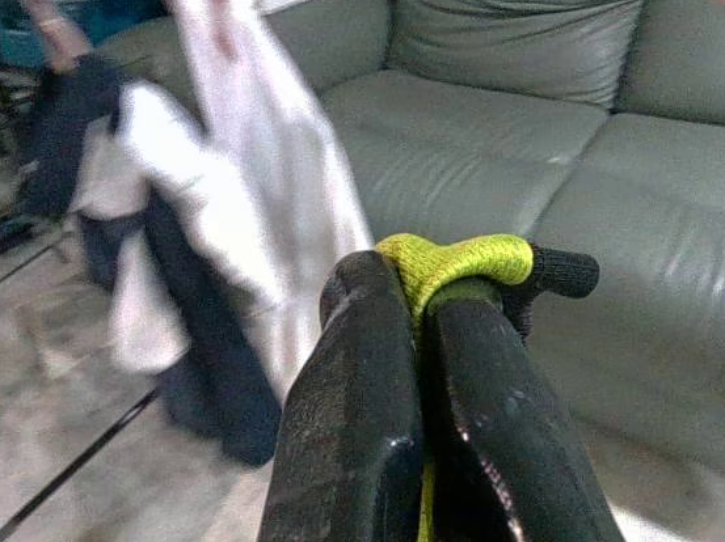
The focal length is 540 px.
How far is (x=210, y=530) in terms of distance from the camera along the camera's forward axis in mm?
835

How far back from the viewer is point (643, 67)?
0.944m

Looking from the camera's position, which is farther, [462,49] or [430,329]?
[462,49]

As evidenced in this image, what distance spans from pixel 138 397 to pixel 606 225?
2.825 feet

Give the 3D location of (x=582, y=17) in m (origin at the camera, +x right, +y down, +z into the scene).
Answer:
(0.409, -0.472, 0.961)

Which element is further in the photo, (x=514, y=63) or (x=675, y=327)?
(x=514, y=63)

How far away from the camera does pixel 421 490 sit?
62mm

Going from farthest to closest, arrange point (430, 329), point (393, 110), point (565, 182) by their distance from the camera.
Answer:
point (393, 110) > point (565, 182) > point (430, 329)

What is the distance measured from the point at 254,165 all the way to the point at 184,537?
61.3 centimetres

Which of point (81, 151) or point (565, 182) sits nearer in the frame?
point (81, 151)

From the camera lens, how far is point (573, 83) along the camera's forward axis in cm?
98.4

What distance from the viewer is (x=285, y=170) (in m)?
0.523

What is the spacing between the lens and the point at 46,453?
941 mm

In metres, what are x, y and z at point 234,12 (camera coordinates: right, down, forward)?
(-0.121, -0.244, 0.491)

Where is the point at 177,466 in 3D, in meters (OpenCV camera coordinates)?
(-0.312, 0.330, 0.909)

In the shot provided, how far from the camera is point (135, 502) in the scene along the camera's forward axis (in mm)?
873

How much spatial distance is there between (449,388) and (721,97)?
104.5cm

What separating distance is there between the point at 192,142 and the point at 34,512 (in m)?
0.764

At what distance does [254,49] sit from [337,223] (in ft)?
0.594

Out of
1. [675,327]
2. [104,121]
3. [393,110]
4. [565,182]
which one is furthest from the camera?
[393,110]

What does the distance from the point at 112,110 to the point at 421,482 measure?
0.387 metres

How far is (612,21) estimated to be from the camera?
3.151 feet

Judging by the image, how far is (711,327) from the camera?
58.4cm
